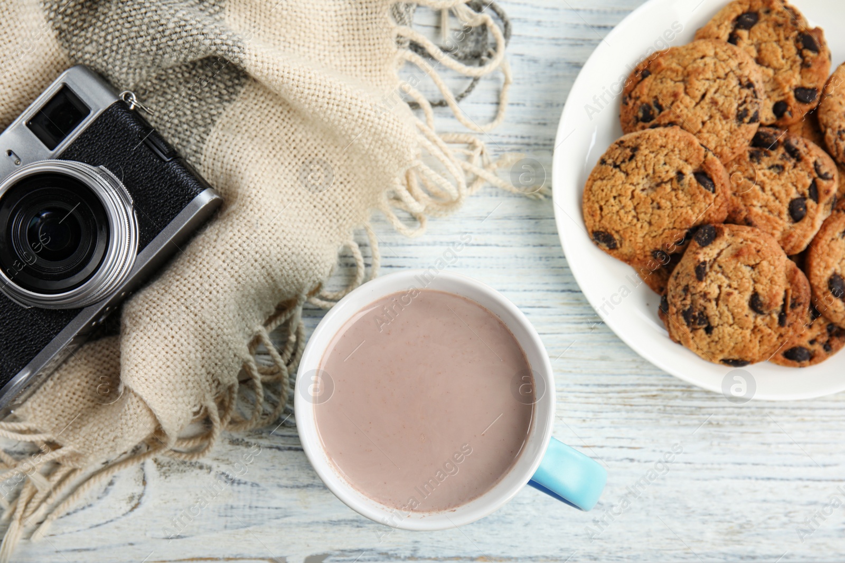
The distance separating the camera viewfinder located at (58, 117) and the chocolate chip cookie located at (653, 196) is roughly 22.7 centimetres.
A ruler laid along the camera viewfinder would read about 2.0 centimetres.
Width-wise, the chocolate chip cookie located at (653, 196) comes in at 5.9 centimetres.
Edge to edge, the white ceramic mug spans 8.6 centimetres.
